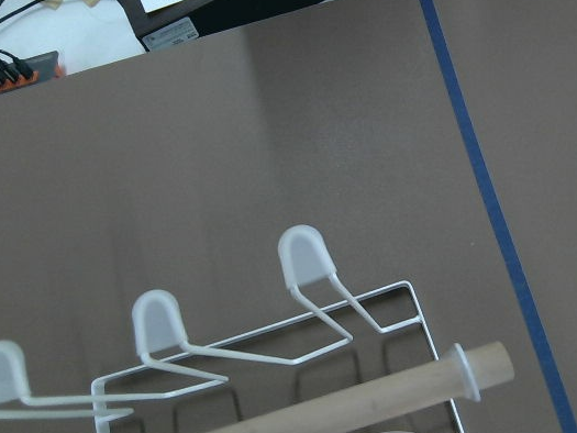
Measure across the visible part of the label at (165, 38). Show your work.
Physical span ≈ 5.0 cm
Opposite edges: (147, 47), (193, 26)
Span in the image = √((193 - 147)² + (47 - 26)²) = 51 px
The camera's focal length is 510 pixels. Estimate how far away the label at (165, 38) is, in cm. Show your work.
Distance = focal length · physical span / span in the image = 510 · 5.0 / 51 = 50.0 cm
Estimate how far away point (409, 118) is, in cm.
39.0
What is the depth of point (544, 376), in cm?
32.8
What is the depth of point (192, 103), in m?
0.413
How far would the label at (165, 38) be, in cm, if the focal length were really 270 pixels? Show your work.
Distance = focal length · physical span / span in the image = 270 · 5.0 / 51 = 26.5 cm
